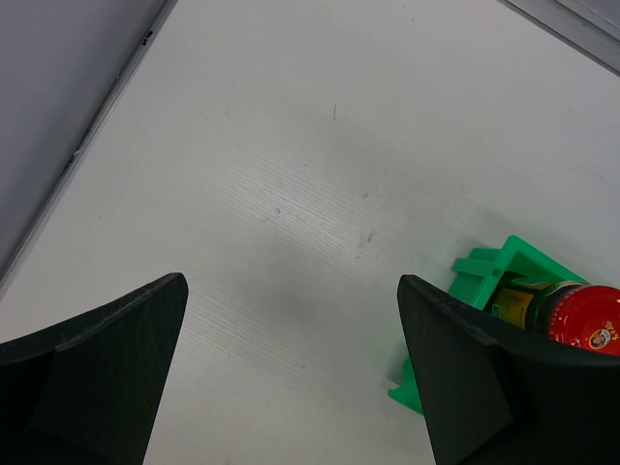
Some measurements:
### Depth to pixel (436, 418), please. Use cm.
approx. 10.9 cm

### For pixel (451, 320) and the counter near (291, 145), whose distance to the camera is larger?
the counter near (291, 145)

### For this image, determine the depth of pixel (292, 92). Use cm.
approx. 38.4 cm

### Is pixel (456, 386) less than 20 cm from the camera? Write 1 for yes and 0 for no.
1

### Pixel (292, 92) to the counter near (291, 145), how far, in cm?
approx. 5.5 cm

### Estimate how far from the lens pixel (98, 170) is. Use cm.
approx. 37.6 cm

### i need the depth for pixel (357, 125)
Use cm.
approx. 38.6 cm

